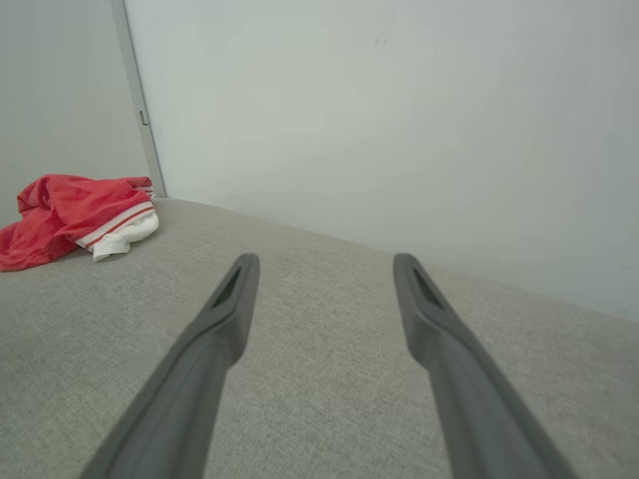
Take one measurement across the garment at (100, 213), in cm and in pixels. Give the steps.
Real size ≈ 18.7 cm
Edges: (9, 225), (153, 207)
Apparent size = √((153 − 9)² + (225 − 207)²) = 145 px
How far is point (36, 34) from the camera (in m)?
0.65
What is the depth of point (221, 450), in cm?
18.5
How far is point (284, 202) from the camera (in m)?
0.73
